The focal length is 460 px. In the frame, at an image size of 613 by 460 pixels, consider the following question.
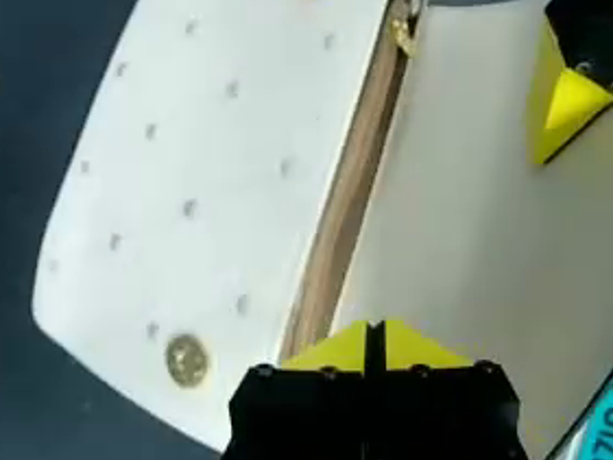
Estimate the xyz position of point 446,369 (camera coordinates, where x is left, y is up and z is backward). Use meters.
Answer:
(-0.026, -0.028, -0.086)

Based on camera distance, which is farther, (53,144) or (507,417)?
(53,144)

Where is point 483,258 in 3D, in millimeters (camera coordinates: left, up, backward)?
(-57, -10, -144)

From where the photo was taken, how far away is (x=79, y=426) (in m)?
0.261

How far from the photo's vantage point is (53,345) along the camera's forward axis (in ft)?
0.821

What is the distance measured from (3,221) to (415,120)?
0.230 metres

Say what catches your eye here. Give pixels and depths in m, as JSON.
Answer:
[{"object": "pale inner panel", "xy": [509, 238], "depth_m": 0.136}]

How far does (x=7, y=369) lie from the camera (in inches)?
9.20

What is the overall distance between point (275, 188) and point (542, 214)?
9.2cm

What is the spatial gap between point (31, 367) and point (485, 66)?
0.967ft

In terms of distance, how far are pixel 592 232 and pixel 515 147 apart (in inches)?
1.79

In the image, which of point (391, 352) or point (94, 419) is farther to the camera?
point (94, 419)

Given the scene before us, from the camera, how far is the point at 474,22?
16.3 centimetres

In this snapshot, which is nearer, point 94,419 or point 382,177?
point 382,177

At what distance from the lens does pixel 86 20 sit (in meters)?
0.237

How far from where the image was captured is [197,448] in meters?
0.310

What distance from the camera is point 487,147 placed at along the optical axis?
15.0cm

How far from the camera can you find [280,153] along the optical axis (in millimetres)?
169
